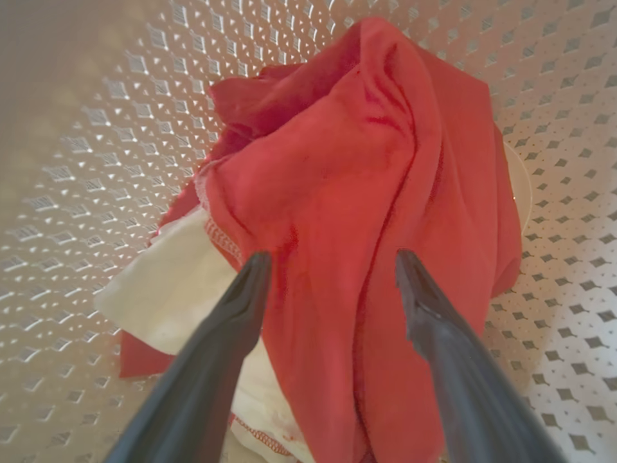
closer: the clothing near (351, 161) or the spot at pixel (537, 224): The clothing near (351, 161)
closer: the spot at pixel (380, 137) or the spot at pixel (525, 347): The spot at pixel (380, 137)
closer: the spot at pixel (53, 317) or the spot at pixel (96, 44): The spot at pixel (96, 44)
